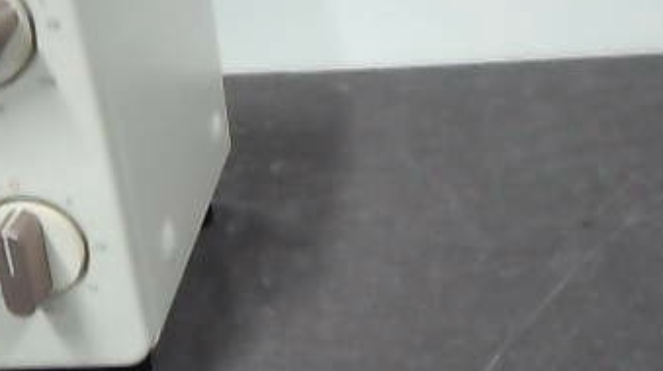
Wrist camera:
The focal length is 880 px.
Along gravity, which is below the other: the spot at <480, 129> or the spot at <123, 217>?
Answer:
The spot at <480, 129> is lower.
